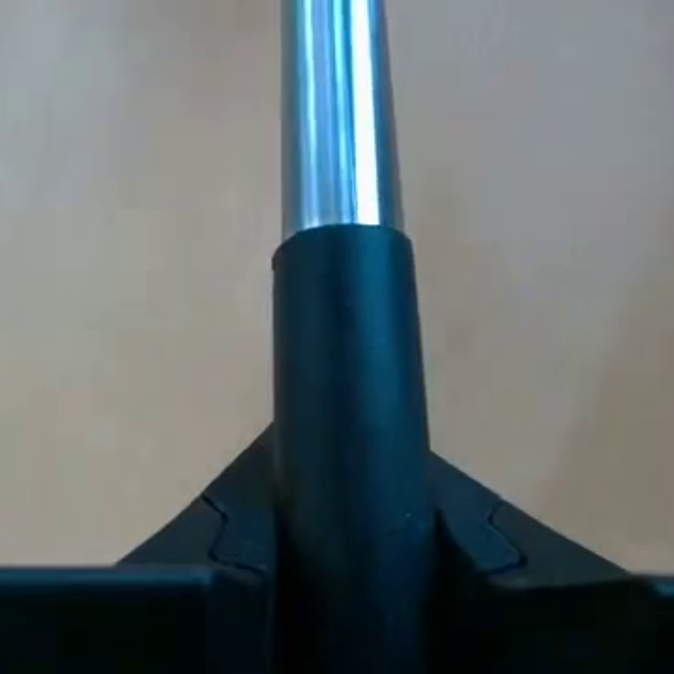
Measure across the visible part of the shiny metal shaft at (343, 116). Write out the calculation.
Real span ≈ 1.6 cm
Opposite edges: (282, 118), (393, 116)
Apparent span = √((393 - 282)² + (118 - 116)²) = 111 px
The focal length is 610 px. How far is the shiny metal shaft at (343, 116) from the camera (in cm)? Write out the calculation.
Distance from the camera = focal length × real span / apparent span = 610 × 1.6 / 111 = 8.8 cm
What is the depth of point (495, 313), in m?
0.159
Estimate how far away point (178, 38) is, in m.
0.165
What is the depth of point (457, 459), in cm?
16.4
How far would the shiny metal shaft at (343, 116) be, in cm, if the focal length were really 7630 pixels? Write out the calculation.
Distance from the camera = focal length × real span / apparent span = 7630 × 1.6 / 111 = 110.0 cm
